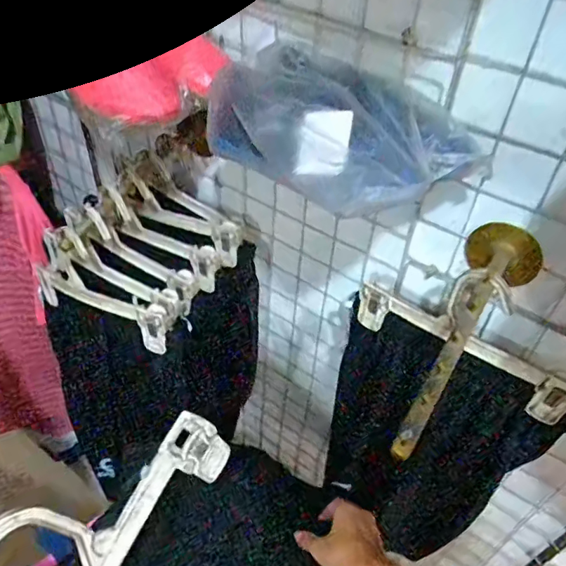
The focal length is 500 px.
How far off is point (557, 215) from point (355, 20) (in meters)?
0.261

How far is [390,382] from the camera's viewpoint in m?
0.638

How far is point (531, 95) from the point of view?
1.383 feet

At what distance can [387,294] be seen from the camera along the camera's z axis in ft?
1.888

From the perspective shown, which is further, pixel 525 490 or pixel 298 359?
pixel 298 359

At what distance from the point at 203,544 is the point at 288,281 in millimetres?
371

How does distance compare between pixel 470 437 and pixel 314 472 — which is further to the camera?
pixel 314 472

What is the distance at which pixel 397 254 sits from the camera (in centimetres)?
61.3

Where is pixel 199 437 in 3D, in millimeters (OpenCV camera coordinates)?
(-63, 118, 382)

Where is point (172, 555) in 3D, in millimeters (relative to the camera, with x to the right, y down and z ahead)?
(-129, 318, 586)

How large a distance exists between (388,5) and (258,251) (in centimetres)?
40.0

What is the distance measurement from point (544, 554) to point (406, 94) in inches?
28.18

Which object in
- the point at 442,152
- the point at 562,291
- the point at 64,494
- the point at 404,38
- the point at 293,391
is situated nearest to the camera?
the point at 442,152

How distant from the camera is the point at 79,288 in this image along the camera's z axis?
24.57 inches

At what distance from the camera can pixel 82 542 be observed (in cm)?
33.2

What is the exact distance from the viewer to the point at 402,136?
0.401 meters

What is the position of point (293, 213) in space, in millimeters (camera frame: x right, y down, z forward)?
(14, -93, 678)

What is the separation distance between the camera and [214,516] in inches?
25.36

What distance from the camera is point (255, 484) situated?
70.8 centimetres

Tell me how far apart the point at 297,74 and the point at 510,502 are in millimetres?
667

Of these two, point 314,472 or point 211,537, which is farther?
point 314,472

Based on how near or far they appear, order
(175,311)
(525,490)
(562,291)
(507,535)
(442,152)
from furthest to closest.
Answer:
(507,535), (525,490), (175,311), (562,291), (442,152)

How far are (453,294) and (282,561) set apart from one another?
400 mm
